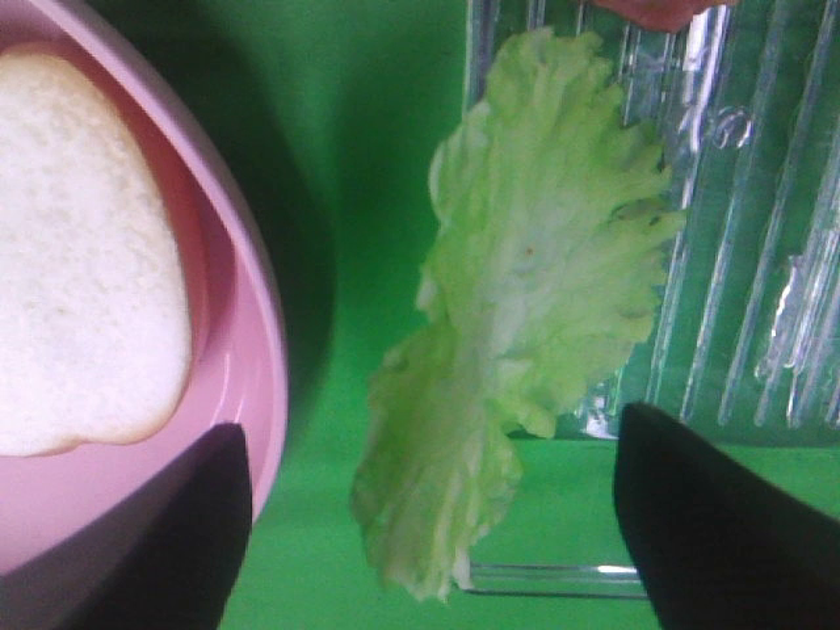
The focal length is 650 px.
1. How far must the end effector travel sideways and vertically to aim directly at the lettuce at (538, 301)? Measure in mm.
29 mm right, then 14 mm up
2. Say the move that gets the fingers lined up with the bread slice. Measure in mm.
73 mm left, then 17 mm up
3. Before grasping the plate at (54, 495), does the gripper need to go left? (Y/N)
Y
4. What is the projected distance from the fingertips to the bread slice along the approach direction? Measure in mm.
39 mm
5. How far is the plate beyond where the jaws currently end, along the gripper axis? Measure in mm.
66 mm
